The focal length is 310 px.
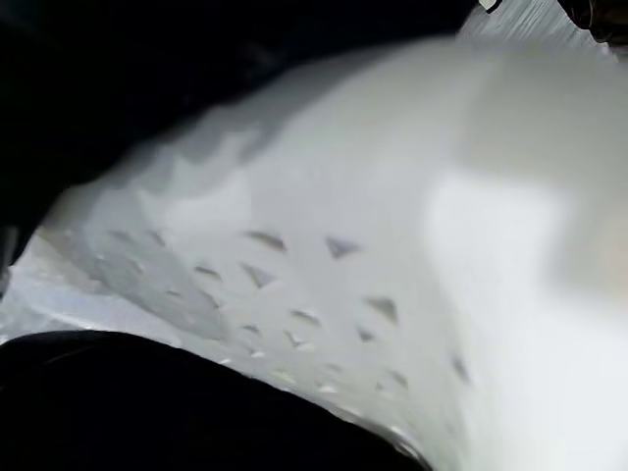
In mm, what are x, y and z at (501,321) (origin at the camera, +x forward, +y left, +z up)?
(77, -51, -18)

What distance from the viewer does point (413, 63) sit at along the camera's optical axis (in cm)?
8.0

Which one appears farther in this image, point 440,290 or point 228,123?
point 440,290

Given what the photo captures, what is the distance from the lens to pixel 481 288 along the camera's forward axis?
8.1cm

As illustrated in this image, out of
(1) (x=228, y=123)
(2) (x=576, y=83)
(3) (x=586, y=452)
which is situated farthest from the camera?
(2) (x=576, y=83)

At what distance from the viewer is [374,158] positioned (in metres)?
0.06

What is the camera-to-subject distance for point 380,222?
71 mm

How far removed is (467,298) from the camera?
0.09 meters

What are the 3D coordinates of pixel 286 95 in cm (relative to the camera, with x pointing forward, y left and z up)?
(5.4, 0.2, 2.7)

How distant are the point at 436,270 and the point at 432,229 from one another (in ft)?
0.09

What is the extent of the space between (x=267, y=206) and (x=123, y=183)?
0.04m

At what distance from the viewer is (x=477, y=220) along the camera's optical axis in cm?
6.5

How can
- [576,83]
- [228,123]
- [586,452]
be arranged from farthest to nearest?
[576,83] → [228,123] → [586,452]

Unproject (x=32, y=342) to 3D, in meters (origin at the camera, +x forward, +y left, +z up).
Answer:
(0.179, 0.153, -0.054)

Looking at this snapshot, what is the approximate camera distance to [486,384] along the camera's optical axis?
0.283 feet

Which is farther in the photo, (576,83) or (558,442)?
(576,83)

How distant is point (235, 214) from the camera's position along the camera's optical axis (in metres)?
0.07

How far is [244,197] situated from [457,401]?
8.6cm

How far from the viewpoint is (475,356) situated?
0.286 ft

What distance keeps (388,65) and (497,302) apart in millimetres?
63

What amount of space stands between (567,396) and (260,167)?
0.07 metres

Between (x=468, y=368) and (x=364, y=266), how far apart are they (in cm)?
4.2
